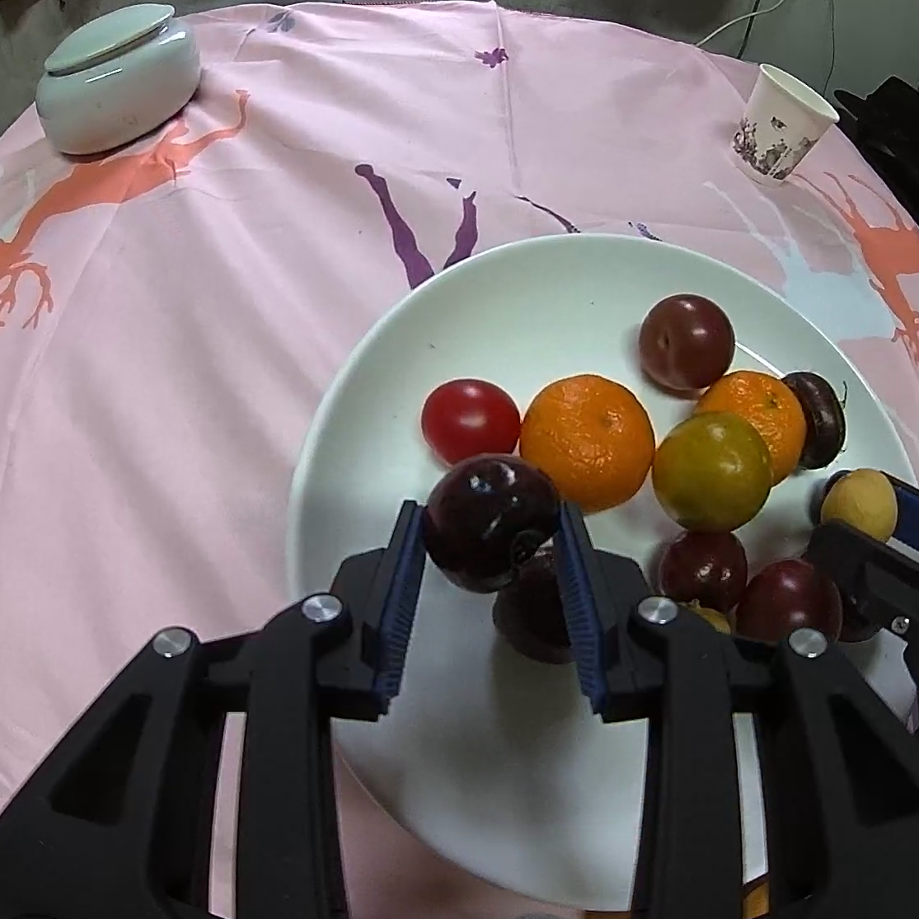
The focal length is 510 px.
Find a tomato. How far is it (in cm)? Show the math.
Position in the image: (471, 417)
Edge pixels: (422, 427), (518, 410)
Span in pixels = sqrt((518 - 422)^2 + (427 - 410)^2) = 97 px
Physical span: about 3.1 cm
Distance from the camera = focal length * physical span / span in pixels = 510 * 3.1 / 97 = 16.3 cm
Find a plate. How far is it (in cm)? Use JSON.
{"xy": [489, 756], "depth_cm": 12.4}
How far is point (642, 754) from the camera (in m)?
0.130
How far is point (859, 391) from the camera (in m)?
0.195
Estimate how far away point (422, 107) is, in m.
0.311
